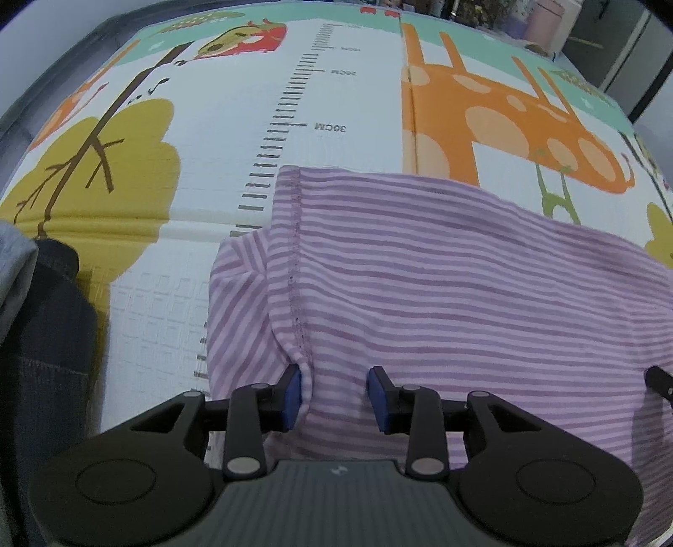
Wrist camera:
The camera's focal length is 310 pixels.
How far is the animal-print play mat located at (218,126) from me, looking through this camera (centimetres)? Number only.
24.5
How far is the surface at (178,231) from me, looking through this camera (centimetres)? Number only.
20.4
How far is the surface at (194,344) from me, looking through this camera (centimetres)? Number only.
17.7
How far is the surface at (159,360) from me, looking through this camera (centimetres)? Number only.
17.1
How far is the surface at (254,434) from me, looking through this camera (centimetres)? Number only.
6.8
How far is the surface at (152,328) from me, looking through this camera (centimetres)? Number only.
17.8
